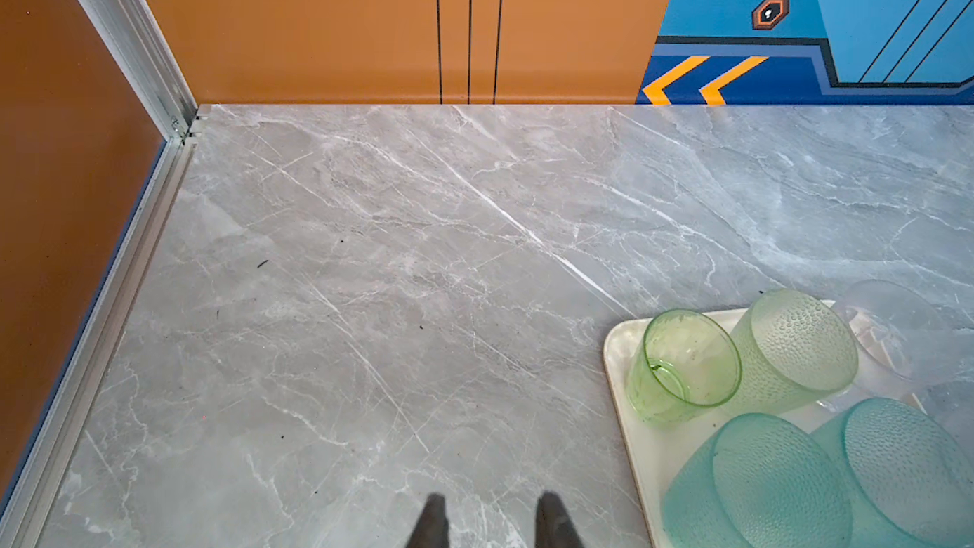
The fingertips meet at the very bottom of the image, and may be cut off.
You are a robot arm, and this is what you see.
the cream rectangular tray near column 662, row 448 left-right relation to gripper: right
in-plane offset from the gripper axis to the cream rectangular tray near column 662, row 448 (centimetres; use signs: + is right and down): 14.3, 22.4
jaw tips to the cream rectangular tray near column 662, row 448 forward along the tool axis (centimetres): 21.9
